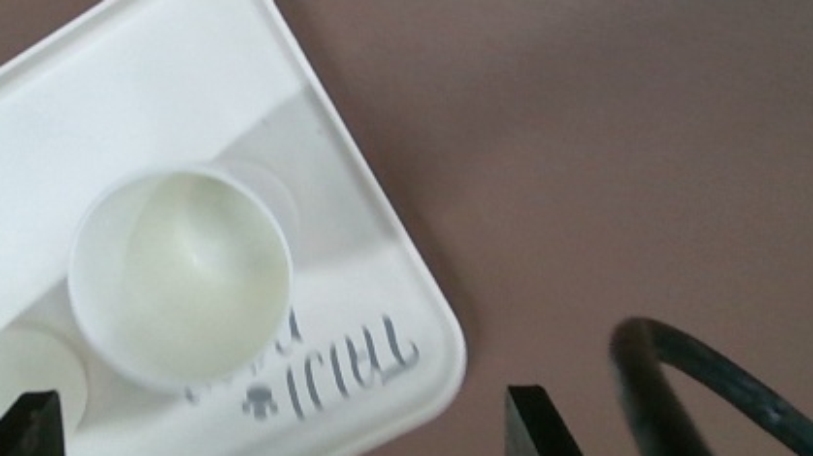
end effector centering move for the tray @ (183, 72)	2.0 inches left and 2.5 inches up
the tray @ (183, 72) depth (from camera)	12.8 inches
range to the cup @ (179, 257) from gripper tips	7.0 inches
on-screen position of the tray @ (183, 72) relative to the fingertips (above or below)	above
